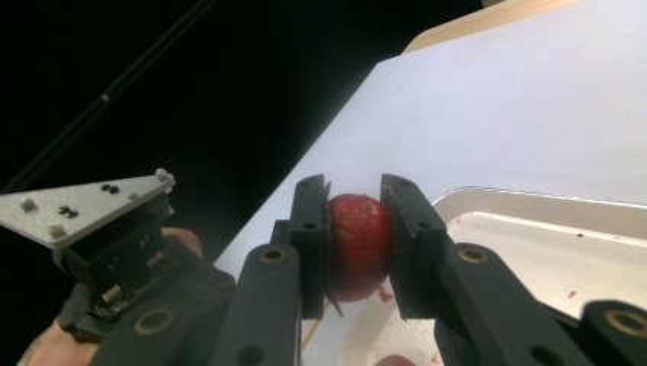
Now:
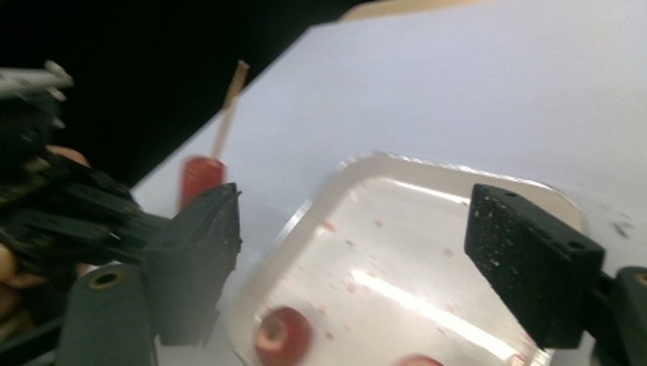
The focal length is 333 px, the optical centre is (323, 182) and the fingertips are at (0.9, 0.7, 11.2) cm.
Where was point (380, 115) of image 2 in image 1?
[464, 144]
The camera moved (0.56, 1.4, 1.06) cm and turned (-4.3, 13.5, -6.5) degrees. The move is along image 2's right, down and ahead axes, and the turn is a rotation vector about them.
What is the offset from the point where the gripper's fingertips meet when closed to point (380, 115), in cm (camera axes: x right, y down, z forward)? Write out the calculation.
In image 1: (464, 144)
Lens distortion: small
With the camera's turn undone = (464, 144) rotated by (4.3, -13.5, 6.5) degrees = (384, 133)
Parallax in y = 133 - 115 = 18 px
Pixels from centre = 133 - 182 = -49 px
Depth = (focal length * move down - pixels from centre * move ahead) / parallax = (333 * 1.4 - (-49) * 1.06) / 18 = (466.2 - (-51.94)) / 18 = 518.14 / 18 = 28.8 cm
Right of the camera = (x - centre x) * depth / focal length = (380 - 323) * 28.8 / 333 = 4.9 cm
Down from the camera = (y - centre y) * depth / focal length = (115 - 182) * 28.8 / 333 = -5.8 cm
From the fingertips = (right, down, depth) - fingertips = (4.9, -5.8, 28.8) - (0.9, 0.7, 11.2) = (4.0, -6.5, 17.6) cm
Between the fingers? no
